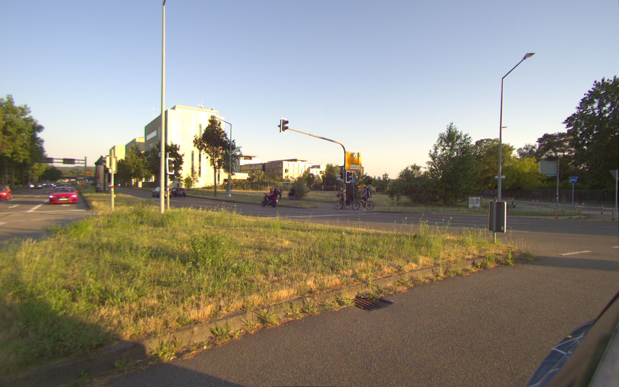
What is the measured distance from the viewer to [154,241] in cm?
731

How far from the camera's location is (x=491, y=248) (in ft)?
23.8

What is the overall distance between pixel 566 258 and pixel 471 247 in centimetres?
214

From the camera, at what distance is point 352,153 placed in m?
26.4

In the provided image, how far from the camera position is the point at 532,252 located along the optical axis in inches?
296

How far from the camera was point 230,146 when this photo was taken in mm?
46128

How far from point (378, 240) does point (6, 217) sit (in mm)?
17937

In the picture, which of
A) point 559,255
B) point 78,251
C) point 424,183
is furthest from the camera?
point 424,183

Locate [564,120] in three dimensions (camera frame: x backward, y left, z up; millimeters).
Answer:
(-56932, -46058, 11916)

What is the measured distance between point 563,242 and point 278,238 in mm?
8696

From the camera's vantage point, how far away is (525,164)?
67483mm

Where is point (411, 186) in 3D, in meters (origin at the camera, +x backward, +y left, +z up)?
(-30.62, -10.18, 0.34)

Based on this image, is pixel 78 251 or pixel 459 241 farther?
pixel 459 241

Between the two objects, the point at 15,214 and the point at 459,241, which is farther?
the point at 15,214

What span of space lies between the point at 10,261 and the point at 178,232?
3.55m

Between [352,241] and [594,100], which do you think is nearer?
[352,241]

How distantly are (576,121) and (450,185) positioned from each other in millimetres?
45274

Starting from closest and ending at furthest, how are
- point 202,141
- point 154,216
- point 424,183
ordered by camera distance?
point 154,216
point 424,183
point 202,141

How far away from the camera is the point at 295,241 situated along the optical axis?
791 centimetres

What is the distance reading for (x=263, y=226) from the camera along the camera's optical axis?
407 inches

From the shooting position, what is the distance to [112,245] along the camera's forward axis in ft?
22.6

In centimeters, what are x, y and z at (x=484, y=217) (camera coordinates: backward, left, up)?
(-1846, -1032, -155)

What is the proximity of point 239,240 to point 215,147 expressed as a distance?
38136 millimetres
